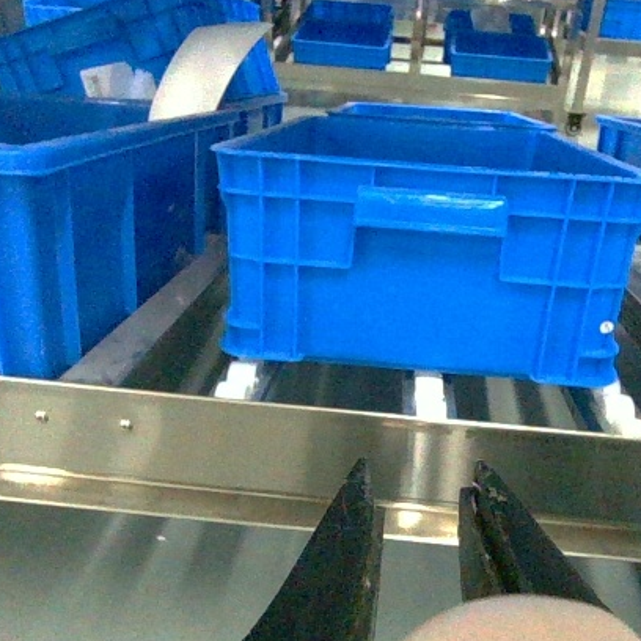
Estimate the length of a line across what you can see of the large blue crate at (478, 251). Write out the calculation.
Real size ≈ 28.4 cm
Opposite edges: (228, 230), (628, 264)
Apparent size = √((628 − 228)² + (264 − 230)²) = 401 px
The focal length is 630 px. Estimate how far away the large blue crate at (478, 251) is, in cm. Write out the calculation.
Distance from the camera = focal length × real size ÷ apparent size = 630 × 28.4 ÷ 401 = 44.6 cm
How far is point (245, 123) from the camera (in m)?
0.889
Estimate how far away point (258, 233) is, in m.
0.445
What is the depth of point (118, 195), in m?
0.477
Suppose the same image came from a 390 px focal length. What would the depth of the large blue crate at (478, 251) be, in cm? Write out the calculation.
Distance from the camera = focal length × real size ÷ apparent size = 390 × 28.4 ÷ 401 = 27.6 cm
